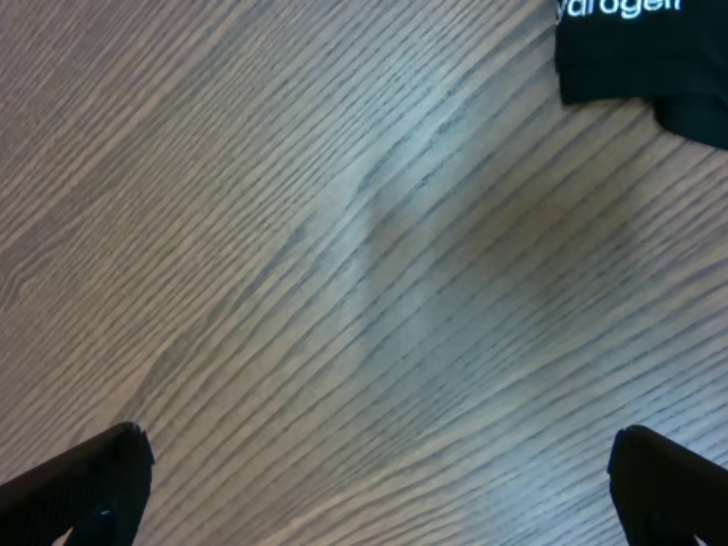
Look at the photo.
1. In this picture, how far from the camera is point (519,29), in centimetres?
19.9 centimetres
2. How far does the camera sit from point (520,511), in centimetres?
24.9 centimetres
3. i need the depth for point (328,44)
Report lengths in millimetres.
217 millimetres
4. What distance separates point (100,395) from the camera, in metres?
0.291 metres
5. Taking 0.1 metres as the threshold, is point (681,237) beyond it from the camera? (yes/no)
yes
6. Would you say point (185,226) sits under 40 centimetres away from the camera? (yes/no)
yes
